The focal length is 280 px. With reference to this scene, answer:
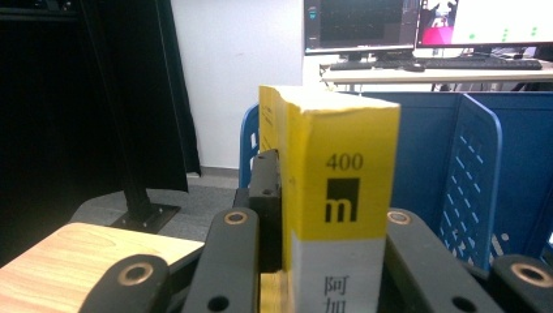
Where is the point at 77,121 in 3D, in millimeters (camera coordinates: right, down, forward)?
(-958, -165, 1360)

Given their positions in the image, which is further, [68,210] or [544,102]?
[68,210]

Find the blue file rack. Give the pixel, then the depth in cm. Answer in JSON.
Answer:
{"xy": [470, 189], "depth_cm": 20.3}

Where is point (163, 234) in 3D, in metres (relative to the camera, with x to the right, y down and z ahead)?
(-0.606, 0.422, 1.527)

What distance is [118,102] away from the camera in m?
1.385

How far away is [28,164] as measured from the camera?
1.165 metres

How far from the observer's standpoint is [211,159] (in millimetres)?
2005

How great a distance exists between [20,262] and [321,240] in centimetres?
62.7

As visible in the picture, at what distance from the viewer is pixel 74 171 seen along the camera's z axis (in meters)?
1.374

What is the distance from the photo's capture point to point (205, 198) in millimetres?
1819

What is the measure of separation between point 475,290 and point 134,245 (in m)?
0.541

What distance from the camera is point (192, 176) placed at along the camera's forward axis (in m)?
2.078

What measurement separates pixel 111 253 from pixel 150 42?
1.072 metres

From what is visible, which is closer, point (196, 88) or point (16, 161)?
point (16, 161)

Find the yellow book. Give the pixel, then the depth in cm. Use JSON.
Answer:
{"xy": [339, 194], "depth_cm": 5.1}

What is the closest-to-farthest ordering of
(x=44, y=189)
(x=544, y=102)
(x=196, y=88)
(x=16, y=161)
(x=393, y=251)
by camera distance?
(x=393, y=251)
(x=544, y=102)
(x=16, y=161)
(x=44, y=189)
(x=196, y=88)

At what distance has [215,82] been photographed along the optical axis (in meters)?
1.764

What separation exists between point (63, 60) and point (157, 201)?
939mm

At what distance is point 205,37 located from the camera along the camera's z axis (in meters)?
1.667
